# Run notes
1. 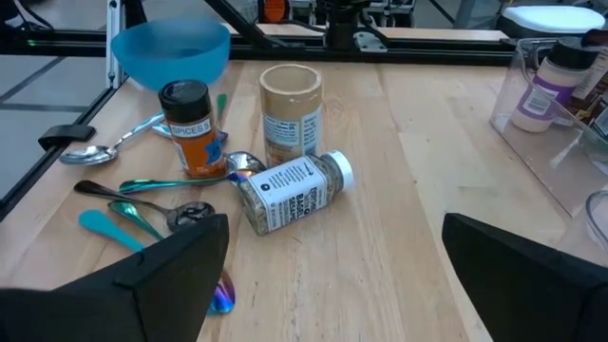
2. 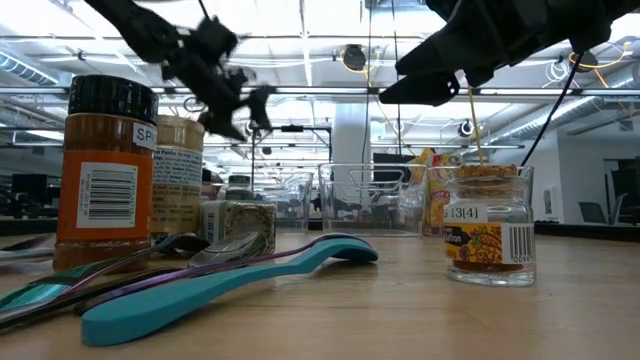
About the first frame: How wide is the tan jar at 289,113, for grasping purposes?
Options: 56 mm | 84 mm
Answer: 56 mm
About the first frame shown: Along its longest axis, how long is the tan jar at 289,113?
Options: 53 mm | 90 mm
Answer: 90 mm
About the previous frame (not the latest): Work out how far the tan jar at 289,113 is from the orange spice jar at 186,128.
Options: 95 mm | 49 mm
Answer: 95 mm
